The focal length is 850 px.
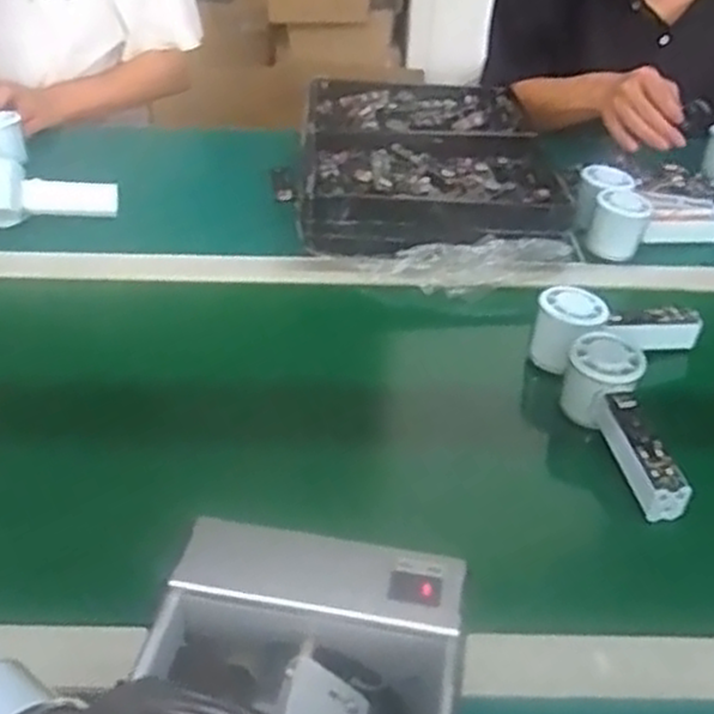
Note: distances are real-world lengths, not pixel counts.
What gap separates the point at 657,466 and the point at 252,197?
0.700m

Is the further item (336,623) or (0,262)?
(0,262)

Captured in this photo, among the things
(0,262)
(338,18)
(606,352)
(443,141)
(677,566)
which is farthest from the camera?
(338,18)

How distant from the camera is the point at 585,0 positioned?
112.2 centimetres

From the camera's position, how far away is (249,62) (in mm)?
2442

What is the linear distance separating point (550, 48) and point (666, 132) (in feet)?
0.958

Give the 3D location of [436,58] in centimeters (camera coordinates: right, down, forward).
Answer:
(22.2, -83.2, 232.9)

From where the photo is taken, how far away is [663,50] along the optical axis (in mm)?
1128

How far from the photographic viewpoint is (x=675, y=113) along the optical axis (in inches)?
36.93

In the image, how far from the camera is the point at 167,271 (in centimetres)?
85.8

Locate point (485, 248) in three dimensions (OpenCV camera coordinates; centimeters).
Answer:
(12.6, -10.6, 82.9)

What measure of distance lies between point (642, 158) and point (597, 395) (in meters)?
0.462

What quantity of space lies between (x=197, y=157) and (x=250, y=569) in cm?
86.5

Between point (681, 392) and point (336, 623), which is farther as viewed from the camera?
point (681, 392)

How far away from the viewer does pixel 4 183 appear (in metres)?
0.872

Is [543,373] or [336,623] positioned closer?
[336,623]

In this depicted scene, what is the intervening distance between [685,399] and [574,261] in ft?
0.623

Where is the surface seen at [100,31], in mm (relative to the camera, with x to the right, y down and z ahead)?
(-363, -460, 1176)

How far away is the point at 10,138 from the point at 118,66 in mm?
281

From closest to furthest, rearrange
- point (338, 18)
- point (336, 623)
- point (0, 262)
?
1. point (336, 623)
2. point (0, 262)
3. point (338, 18)

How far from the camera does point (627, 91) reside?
0.960 metres

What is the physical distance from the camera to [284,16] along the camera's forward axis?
7.701 feet

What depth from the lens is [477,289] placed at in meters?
0.835
